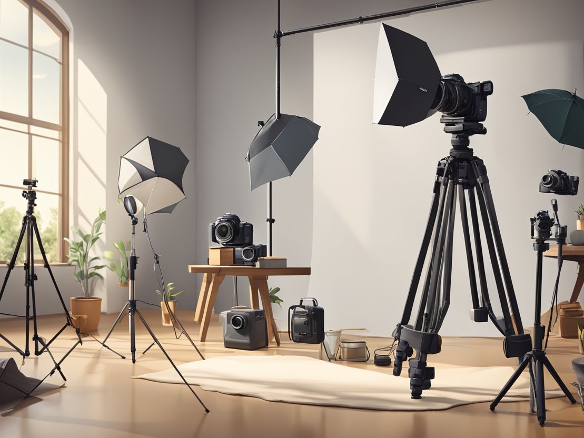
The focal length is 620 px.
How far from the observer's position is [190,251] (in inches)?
299

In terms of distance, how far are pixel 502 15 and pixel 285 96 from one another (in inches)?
95.8

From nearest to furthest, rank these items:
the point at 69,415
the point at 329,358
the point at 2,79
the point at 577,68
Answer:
the point at 69,415, the point at 329,358, the point at 577,68, the point at 2,79

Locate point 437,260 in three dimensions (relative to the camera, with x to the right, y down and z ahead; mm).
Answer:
(651, 185, 2751)

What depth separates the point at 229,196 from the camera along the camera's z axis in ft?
24.1

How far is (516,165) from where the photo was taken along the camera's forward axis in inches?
211

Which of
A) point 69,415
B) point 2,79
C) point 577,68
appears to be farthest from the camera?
point 2,79

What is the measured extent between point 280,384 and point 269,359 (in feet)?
2.44

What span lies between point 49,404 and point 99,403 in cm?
22

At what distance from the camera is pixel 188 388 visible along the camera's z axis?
3178 millimetres

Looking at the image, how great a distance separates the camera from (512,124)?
5.40 meters

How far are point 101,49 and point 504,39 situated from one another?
168 inches

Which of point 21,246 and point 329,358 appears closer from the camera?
point 329,358

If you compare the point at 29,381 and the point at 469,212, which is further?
the point at 469,212

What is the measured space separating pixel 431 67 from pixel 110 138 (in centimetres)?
501

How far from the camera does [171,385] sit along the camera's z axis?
127 inches

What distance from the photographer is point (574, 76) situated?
206 inches

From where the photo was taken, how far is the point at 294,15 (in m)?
6.85

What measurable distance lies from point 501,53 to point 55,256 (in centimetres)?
498

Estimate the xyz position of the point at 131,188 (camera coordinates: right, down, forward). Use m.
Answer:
(-0.97, -0.19, 3.70)

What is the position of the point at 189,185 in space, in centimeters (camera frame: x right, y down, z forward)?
(-126, -41, 759)

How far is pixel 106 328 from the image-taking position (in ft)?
18.2

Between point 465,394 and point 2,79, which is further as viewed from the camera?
point 2,79
